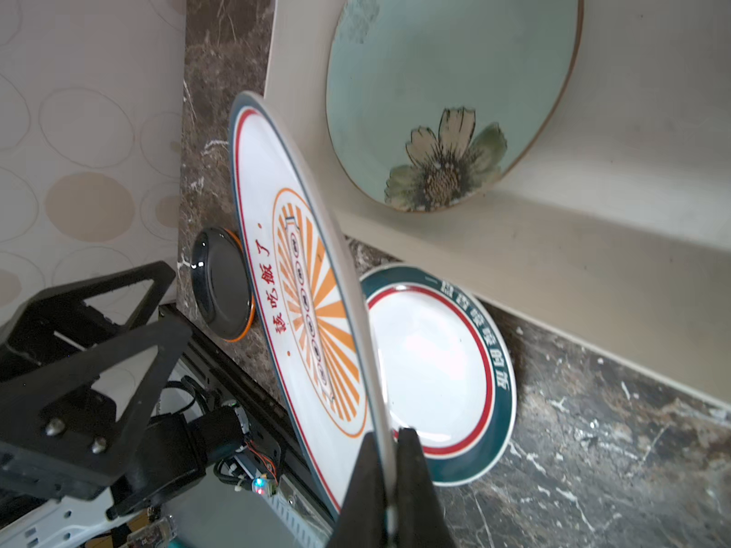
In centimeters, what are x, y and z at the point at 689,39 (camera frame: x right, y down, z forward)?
(17.2, -11.7, 14.7)

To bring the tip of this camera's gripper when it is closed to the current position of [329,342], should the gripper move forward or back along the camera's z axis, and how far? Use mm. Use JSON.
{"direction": "forward", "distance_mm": 54}

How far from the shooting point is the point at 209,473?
22.92 inches

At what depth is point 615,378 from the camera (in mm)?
185

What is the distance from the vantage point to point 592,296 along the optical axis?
18.8 centimetres

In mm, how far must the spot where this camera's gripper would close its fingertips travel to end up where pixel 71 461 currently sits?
161

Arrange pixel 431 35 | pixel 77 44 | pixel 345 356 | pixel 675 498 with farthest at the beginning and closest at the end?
pixel 77 44 → pixel 431 35 → pixel 675 498 → pixel 345 356

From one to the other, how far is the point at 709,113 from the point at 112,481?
0.357 metres

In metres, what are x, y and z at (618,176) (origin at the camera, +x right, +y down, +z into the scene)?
(0.152, -0.055, 0.171)

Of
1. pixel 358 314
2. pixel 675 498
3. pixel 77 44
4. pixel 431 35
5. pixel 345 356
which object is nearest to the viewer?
pixel 358 314

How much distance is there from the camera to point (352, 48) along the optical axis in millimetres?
268

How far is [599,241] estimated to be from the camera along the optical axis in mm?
181

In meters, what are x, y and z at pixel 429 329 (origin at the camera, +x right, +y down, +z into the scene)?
(0.057, 0.046, 0.268)

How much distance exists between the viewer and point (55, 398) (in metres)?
0.153

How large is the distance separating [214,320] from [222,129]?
0.258 metres

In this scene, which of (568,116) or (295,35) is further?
(295,35)

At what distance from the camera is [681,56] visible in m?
0.149

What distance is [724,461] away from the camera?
0.156m

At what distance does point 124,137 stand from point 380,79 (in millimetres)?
478

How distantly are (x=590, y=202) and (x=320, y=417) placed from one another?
0.206 metres

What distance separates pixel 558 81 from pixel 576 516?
0.921 ft

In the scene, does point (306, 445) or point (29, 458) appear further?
point (306, 445)

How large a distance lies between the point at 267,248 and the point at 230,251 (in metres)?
0.280

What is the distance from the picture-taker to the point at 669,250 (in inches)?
6.32

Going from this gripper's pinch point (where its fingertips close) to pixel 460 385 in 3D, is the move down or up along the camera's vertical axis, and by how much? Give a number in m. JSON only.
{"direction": "down", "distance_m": 0.039}

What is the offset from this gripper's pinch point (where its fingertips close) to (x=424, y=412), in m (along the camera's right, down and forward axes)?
(0.048, 0.070, 0.187)
